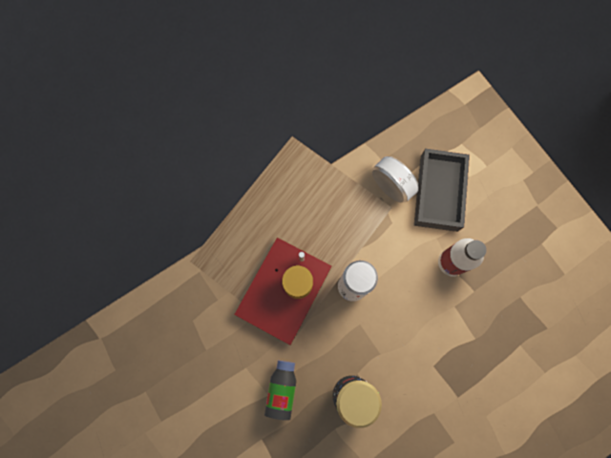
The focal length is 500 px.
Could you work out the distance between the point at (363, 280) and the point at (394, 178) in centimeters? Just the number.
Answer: 19
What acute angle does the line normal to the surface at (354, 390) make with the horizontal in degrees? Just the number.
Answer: 89
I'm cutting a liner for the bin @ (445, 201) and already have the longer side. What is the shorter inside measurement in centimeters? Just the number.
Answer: 7
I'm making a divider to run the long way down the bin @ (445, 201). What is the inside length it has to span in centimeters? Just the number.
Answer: 12
